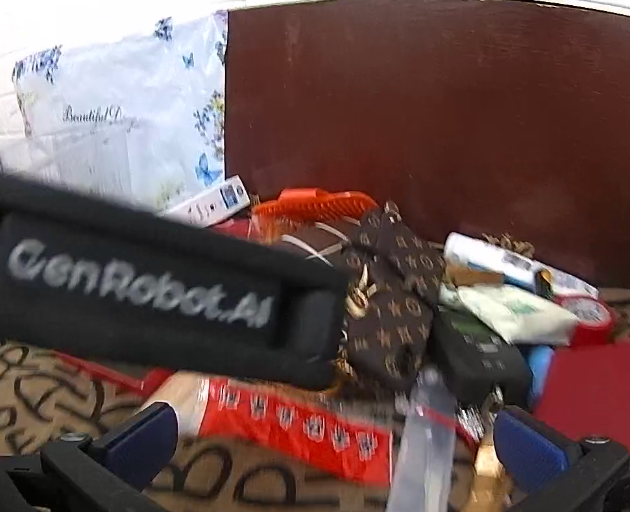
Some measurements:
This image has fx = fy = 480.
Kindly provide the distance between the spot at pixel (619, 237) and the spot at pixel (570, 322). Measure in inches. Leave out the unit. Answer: 5.3
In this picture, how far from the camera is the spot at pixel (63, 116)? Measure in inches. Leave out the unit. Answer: 25.2
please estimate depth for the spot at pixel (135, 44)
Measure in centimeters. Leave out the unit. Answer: 52.3
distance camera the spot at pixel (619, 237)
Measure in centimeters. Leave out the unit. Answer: 34.4
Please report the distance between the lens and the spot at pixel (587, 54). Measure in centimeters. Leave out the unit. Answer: 30.8
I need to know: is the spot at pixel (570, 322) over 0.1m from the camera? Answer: yep
